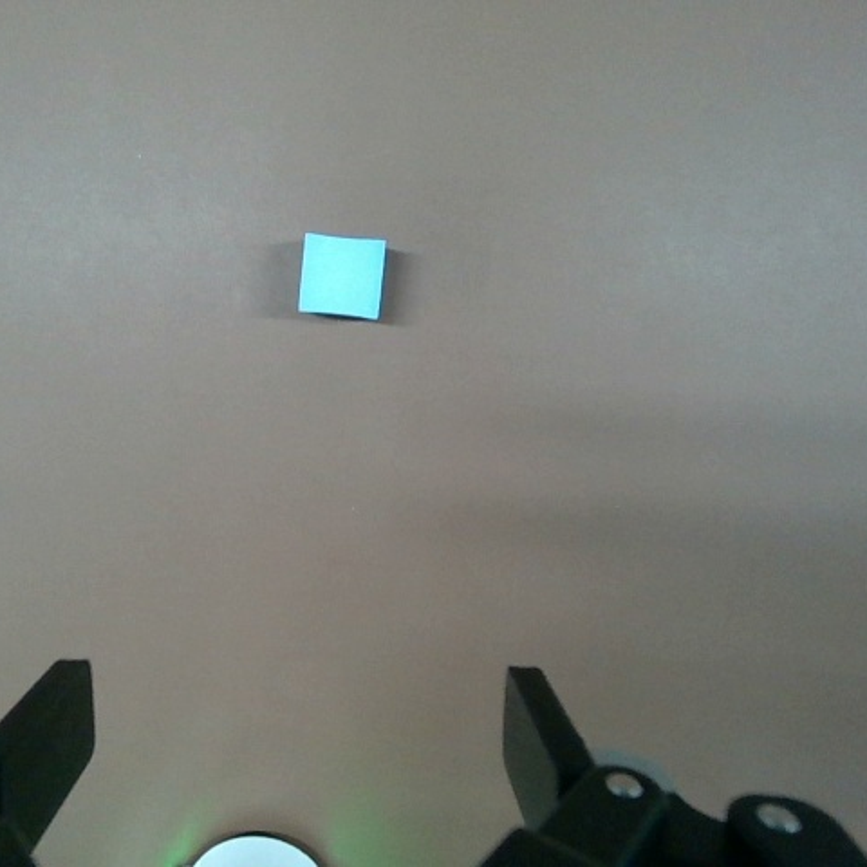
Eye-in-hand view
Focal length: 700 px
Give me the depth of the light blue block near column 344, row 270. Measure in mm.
Approximately 533 millimeters.
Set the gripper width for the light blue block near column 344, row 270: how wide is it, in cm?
Around 6 centimeters, I'd say.
